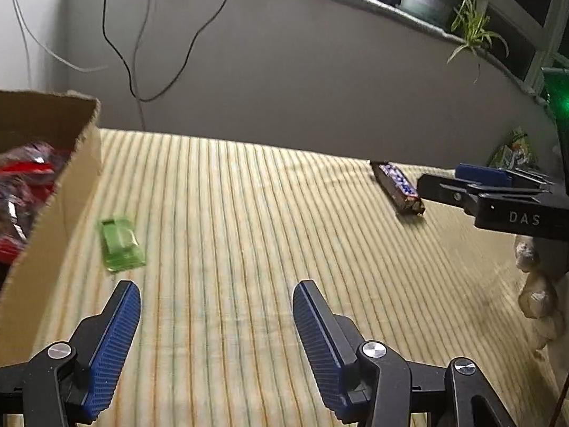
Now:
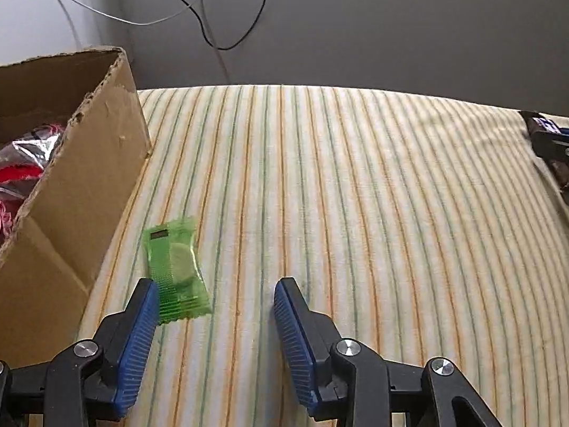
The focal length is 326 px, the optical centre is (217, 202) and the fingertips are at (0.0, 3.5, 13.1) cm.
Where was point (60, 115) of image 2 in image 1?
[37, 136]
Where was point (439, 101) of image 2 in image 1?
[303, 154]
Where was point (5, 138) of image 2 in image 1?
out of view
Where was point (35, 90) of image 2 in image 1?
[23, 115]
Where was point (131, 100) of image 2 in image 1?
[98, 136]
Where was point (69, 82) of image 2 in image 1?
[51, 115]
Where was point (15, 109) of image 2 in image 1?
[0, 125]
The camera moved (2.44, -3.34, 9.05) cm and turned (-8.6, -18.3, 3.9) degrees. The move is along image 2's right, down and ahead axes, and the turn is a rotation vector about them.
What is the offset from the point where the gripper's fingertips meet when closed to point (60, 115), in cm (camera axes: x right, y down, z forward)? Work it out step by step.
Same point in image 1: (37, 136)
Lens distortion: too large to triangulate
Depth ≈ 18.7 cm
Right of the camera ≈ -10.1 cm
Down from the camera ≈ -5.6 cm
Offset = (right, down, depth) − fingertips = (-10.1, -5.6, 18.7) − (0.0, 3.5, 13.1) = (-10.1, -9.1, 5.6) cm
Between the fingers? no
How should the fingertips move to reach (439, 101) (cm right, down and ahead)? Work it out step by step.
Same point in image 1: (303, 154)
Lens distortion: too large to triangulate
Depth ≈ 19.2 cm
Right of the camera ≈ 16.5 cm
Down from the camera ≈ -7.5 cm
Offset = (right, down, depth) − fingertips = (16.5, -7.5, 19.2) − (0.0, 3.5, 13.1) = (16.5, -11.0, 6.1) cm
Between the fingers? no
